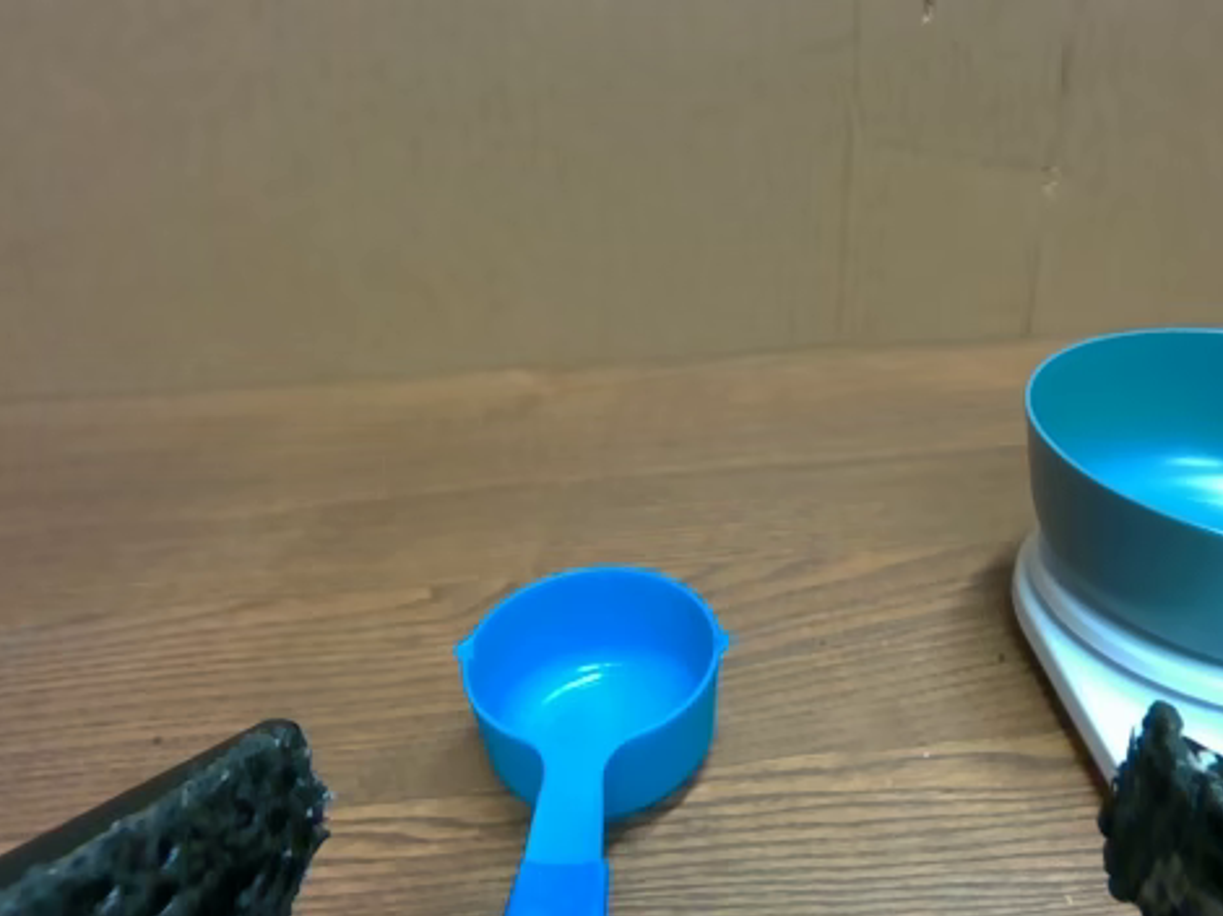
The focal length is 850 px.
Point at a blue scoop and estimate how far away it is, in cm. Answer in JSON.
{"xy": [591, 651], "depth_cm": 33.1}
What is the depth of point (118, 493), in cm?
47.7
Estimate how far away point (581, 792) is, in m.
0.24
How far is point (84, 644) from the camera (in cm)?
36.5
